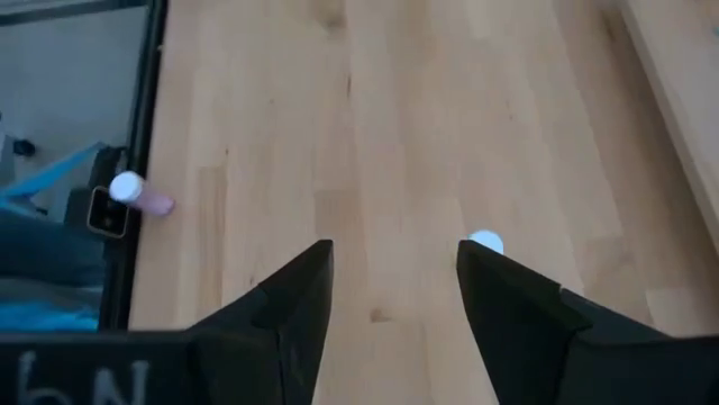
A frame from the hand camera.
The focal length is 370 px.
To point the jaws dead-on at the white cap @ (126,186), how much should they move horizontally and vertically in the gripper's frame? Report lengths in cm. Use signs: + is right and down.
[-22.3, 5.1]
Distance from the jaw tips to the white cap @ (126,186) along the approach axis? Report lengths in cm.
21.4
